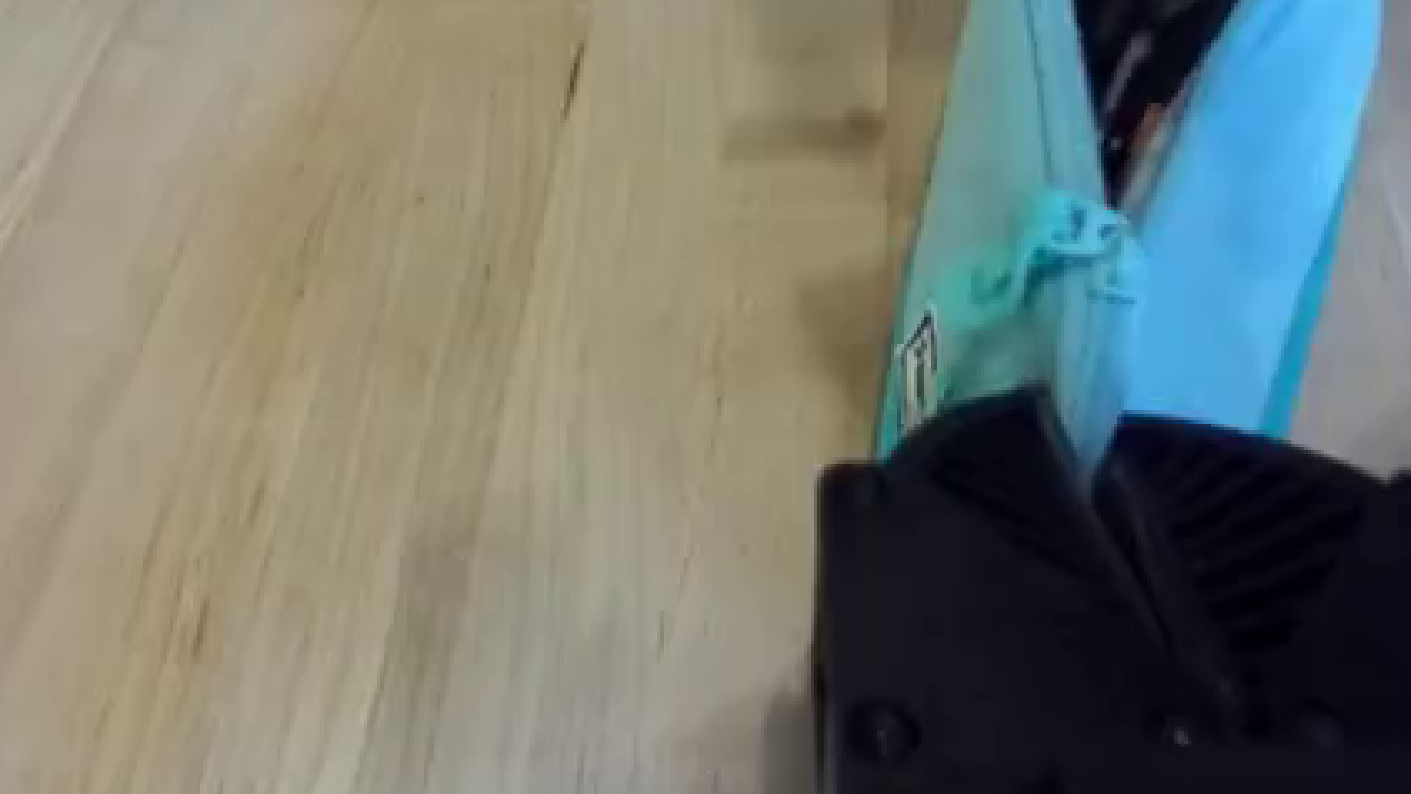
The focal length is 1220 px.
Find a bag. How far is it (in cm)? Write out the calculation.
Pixel: (1235, 91)
Opposite edges: (953, 82), (1350, 172)
Size in pixels = √((1350 - 953)² + (172 - 82)²) = 407 px
Physical size ≈ 7.8 cm
Depth = focal length × physical size / size in pixels = 1220 × 7.8 / 407 = 23.4 cm
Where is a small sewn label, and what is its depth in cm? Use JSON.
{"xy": [918, 351], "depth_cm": 22.1}
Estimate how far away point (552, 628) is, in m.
0.265
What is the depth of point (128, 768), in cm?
24.8
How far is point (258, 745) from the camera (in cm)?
25.1
